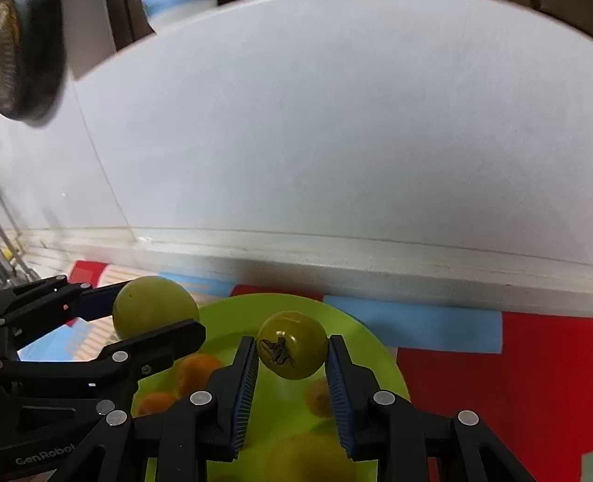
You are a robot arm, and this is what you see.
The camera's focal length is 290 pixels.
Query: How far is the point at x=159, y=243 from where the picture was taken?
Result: Roughly 293 mm from the viewpoint.
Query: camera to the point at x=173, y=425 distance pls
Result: Roughly 57 mm.
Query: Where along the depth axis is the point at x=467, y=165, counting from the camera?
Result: Somewhere near 161 mm.
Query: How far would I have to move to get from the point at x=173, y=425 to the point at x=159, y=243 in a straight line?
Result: Estimated: 269 mm.
